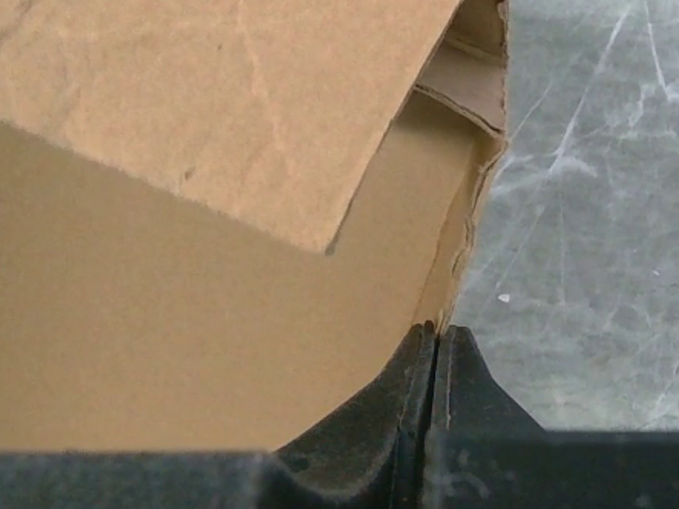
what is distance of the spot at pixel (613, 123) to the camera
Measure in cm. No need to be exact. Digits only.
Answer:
32
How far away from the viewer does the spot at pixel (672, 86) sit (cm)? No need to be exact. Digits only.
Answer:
32
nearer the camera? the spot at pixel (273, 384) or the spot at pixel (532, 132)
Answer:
spot at pixel (273, 384)
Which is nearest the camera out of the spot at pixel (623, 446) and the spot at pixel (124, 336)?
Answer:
spot at pixel (623, 446)
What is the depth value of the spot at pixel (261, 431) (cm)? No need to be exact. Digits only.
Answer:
23
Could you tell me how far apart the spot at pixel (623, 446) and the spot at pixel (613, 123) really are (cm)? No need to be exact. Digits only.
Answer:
32
